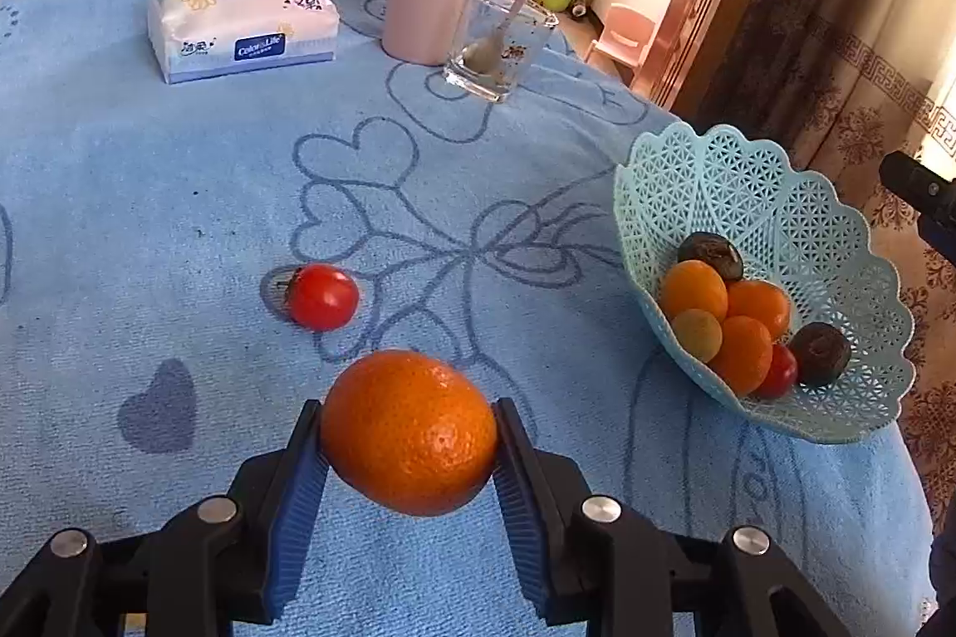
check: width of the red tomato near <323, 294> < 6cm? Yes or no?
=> Yes
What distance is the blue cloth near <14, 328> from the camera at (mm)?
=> About 164mm
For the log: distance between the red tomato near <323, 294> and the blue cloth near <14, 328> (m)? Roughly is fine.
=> About 0.13m
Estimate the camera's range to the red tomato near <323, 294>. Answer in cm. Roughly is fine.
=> About 19cm
